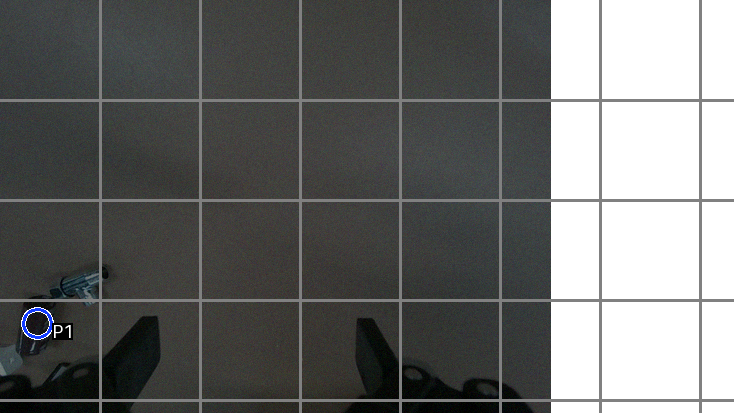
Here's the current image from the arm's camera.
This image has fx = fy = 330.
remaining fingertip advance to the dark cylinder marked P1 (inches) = 7.5
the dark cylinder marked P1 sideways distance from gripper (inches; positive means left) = 10.0
